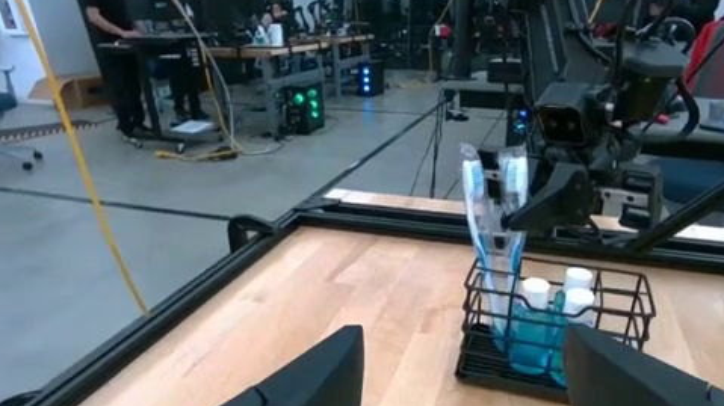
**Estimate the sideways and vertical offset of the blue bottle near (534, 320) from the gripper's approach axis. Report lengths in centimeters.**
Go 8.7 cm to the right and 13.3 cm down.

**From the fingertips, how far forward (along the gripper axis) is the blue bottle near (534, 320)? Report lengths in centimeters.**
Approx. 26.5 cm.

